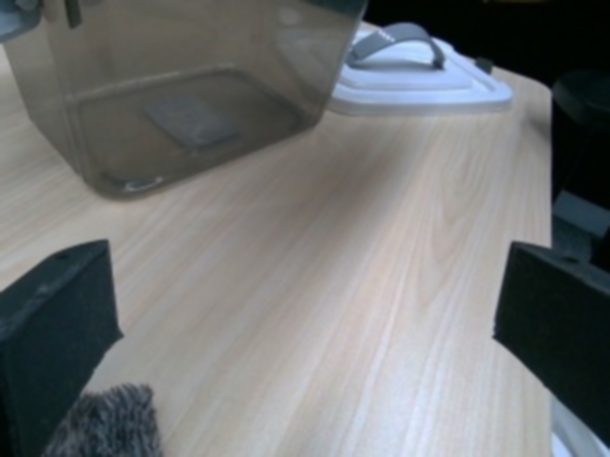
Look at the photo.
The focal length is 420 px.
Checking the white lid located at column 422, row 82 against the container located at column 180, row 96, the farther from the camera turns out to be the white lid.
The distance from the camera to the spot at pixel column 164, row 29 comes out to 18 cm.
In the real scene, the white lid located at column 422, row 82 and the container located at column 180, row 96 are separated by 28 cm, point to point.
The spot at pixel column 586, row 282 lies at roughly 7 cm from the camera.
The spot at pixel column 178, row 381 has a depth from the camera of 17 cm.
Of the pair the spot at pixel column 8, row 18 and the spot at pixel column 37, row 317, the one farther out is the spot at pixel column 8, row 18.
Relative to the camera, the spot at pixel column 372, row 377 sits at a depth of 19 cm.
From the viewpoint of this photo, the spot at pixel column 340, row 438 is 17 cm away.
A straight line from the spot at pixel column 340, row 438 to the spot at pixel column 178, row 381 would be 7 cm long.
